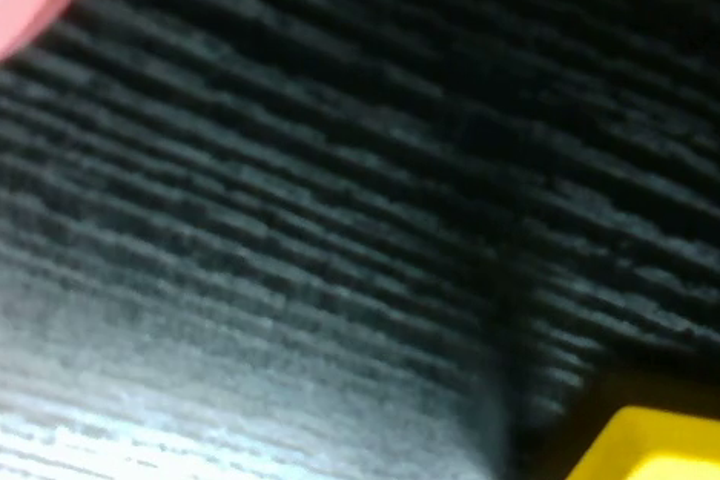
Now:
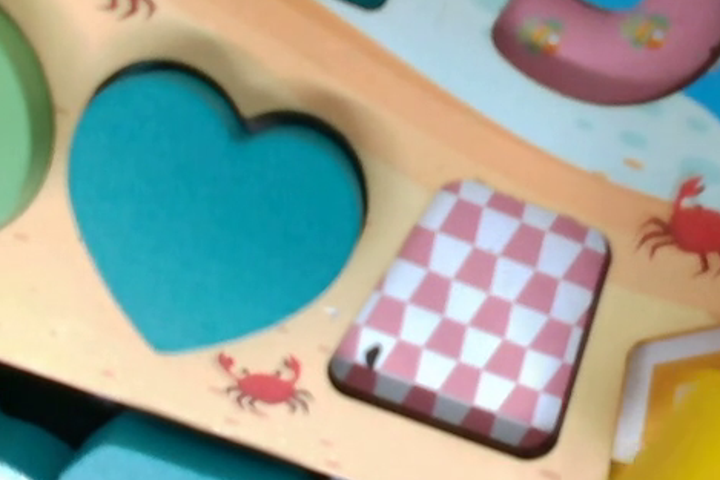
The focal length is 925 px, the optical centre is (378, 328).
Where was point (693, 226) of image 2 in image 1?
out of view
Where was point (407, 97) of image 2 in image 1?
out of view
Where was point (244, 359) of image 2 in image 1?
out of view
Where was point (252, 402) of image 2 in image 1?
out of view
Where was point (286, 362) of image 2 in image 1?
out of view
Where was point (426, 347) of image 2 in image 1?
out of view
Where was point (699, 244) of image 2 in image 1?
out of view
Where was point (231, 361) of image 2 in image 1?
out of view
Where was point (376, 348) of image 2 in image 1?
out of view
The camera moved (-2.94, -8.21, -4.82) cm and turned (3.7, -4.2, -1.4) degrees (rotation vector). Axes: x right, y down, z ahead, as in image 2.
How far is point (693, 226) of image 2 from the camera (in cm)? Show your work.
Match in image 1: out of view, so can't triangulate
Estimated depth ≈ 12.0 cm
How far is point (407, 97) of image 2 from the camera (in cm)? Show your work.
Match in image 1: out of view, so can't triangulate
Estimated depth ≈ 11.5 cm
